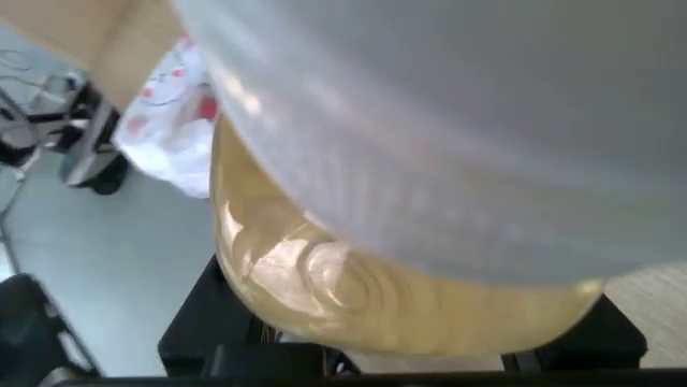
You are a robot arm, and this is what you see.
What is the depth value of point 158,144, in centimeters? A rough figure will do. approx. 43 cm
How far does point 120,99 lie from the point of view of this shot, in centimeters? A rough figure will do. approx. 63 cm
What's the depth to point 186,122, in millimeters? approx. 461 mm
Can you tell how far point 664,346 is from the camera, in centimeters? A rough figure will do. approx. 21 cm
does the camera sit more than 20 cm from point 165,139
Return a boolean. true
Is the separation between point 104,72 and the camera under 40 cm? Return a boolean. false
